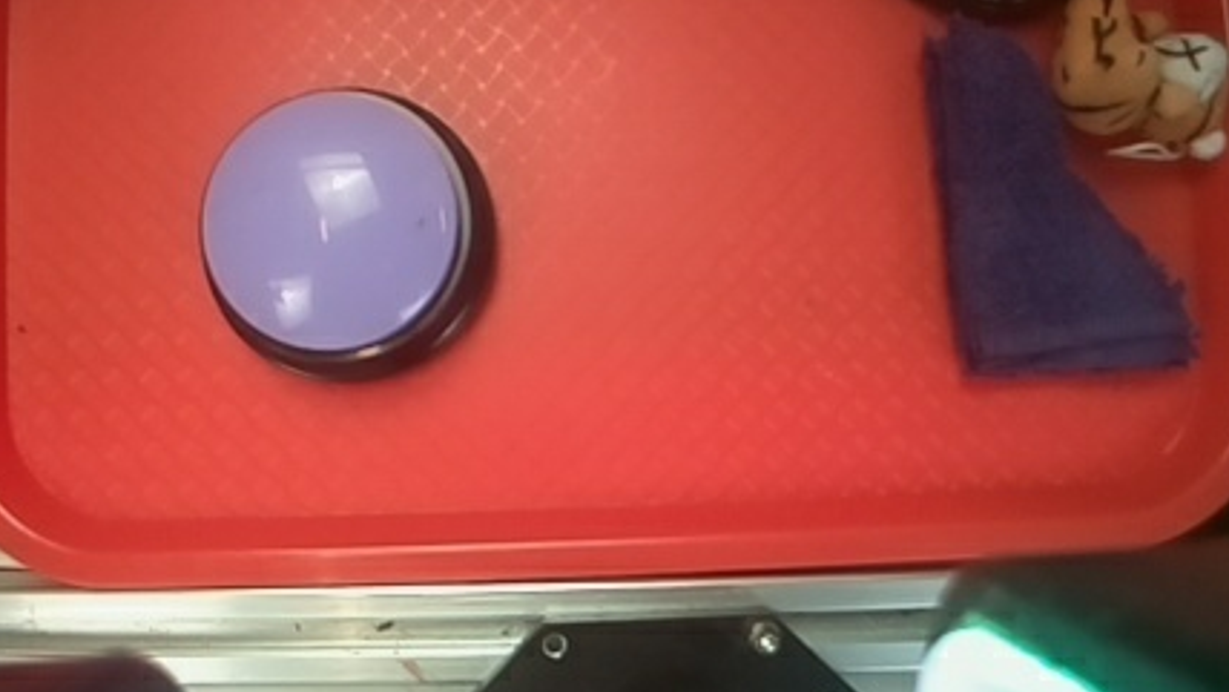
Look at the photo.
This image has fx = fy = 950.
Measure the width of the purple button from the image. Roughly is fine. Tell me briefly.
Approximately 8cm.

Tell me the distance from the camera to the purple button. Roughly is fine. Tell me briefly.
Approximately 27cm.

